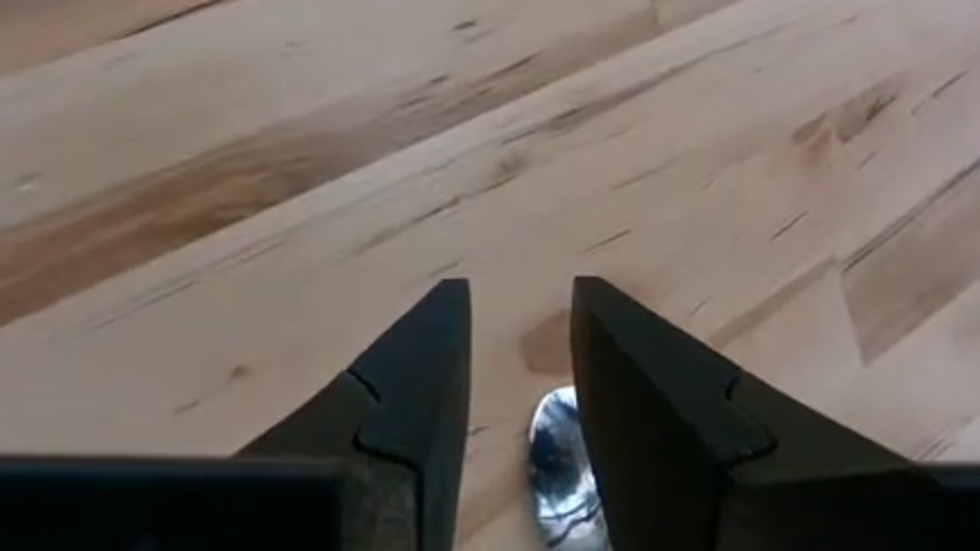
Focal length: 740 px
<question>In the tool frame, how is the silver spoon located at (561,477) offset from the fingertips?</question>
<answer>1.5 centimeters to the right, 8.1 centimeters down and 5.7 centimeters forward</answer>
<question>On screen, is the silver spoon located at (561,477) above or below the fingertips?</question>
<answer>below</answer>
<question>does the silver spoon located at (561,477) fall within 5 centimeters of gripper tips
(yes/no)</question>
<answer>no</answer>
